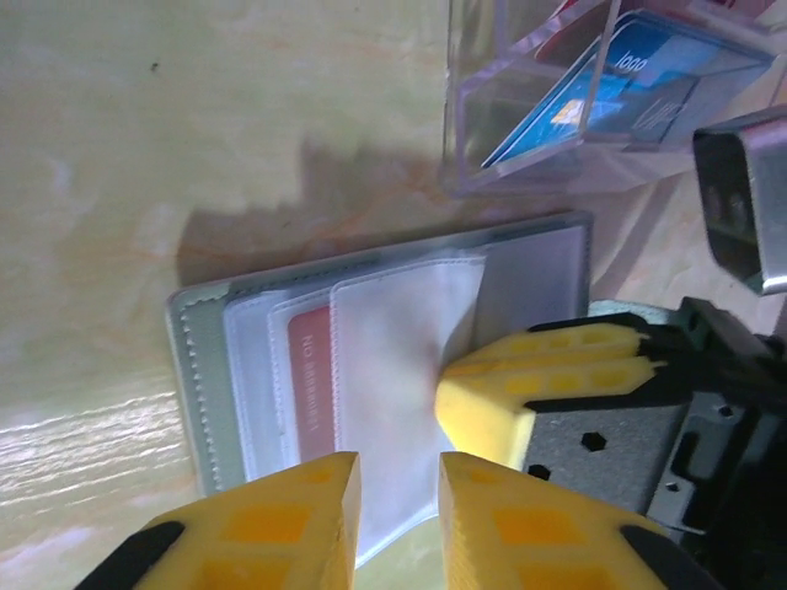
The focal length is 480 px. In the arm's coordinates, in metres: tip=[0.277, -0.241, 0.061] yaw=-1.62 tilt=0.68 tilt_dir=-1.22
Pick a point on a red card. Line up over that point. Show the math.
Red card: pixel (309, 385)
Spot straight below the gripper: (309, 376)
Error right in the picture ≈ 0.000 m
Error up in the picture ≈ -0.003 m
Picture right, in the arm's axes = (cos(yaw), sin(yaw)) = (cos(-1.62), sin(-1.62)) = (-0.049, -0.999)
Picture up, in the arm's axes = (-sin(yaw), cos(yaw)) = (0.999, -0.049)
Move = error right × picture right + error up × picture up = 0.000 × (-0.049, -0.999) + (-0.003) × (0.999, -0.049) = (-0.003, 0.000) m
Target = tip + move = (0.277, -0.241) + (-0.003, 0.000) = (0.274, -0.241) m
Length of the move = √((-0.003)² + 0.000²) = 0.003 m
Lined up before moving (within 0.02 m)? 0.003 < 0.02, so yes
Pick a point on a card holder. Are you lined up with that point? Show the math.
Card holder: pixel (202, 368)
Spot straight below the gripper: (309, 376)
Error right in the picture ≈ -0.025 m
Error up in the picture ≈ 0.007 m
Picture right, in the arm's axes = (cos(yaw), sin(yaw)) = (cos(-1.62), sin(-1.62)) = (-0.049, -0.999)
Picture up, in the arm's axes = (-sin(yaw), cos(yaw)) = (0.999, -0.049)
Move = error right × picture right + error up × picture up = -0.025 × (-0.049, -0.999) + 0.007 × (0.999, -0.049) = (0.008, 0.025) m
Target = tip + move = (0.277, -0.241) + (0.008, 0.025) = (0.285, -0.216) m
Length of the move = √(0.008² + 0.025²) = 0.026 m
Lined up (within 0.02 m)? 0.026 ≥ 0.02, so no
